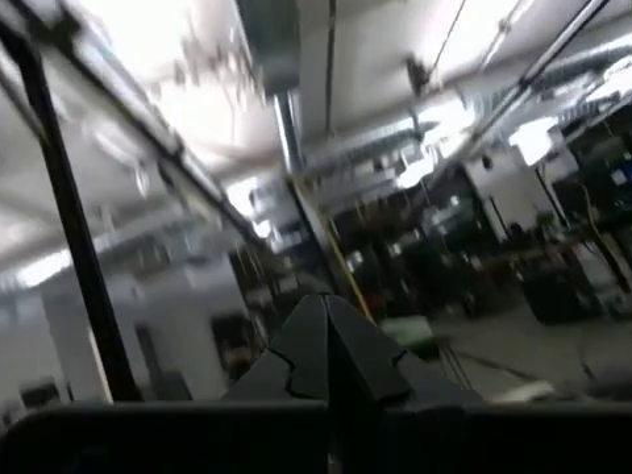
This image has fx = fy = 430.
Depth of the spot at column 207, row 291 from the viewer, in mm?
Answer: Roughly 4649 mm from the viewpoint.
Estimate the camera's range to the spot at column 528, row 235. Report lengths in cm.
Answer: About 485.6 cm from the camera.
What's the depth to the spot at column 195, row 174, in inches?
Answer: 127.2 in or so.
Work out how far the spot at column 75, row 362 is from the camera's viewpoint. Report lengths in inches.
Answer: 151.1 in from the camera.
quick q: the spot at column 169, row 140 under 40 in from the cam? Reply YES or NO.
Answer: NO
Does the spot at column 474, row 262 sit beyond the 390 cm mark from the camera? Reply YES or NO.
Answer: YES
